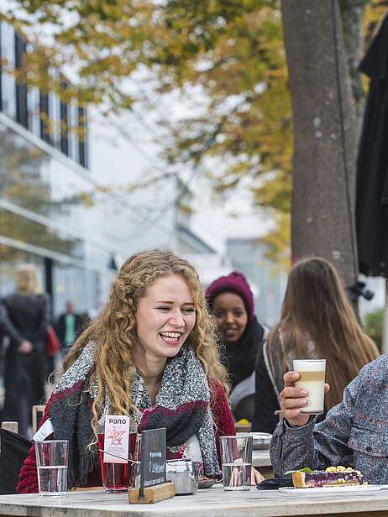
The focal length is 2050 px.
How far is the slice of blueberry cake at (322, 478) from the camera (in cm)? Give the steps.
Edge pixels: (291, 479), (362, 475)
Physical span ≈ 21.3 cm
Apparent span = √((362 − 291)² + (479 − 475)²) = 71 px
Distance = focal length × physical span / apparent span = 2050 × 21.3 / 71 = 615.0 cm
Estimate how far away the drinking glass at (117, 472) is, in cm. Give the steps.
Edge pixels: (129, 432), (129, 486)
Physical span ≈ 17.3 cm
Apparent span = 486 − 432 = 54 px
Distance = focal length × physical span / apparent span = 2050 × 17.3 / 54 = 656.8 cm
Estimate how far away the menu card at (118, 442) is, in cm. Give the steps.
Edge pixels: (117, 415), (115, 463)
Physical span ≈ 15.3 cm
Apparent span = √((117 − 115)² + (463 − 415)²) = 48 px
Distance = focal length × physical span / apparent span = 2050 × 15.3 / 48 = 653.4 cm
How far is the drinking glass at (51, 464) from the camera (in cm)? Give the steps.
Edge pixels: (51, 440), (51, 495)
Physical span ≈ 17.2 cm
Apparent span = 495 − 440 = 55 px
Distance = focal length × physical span / apparent span = 2050 × 17.2 / 55 = 641.1 cm
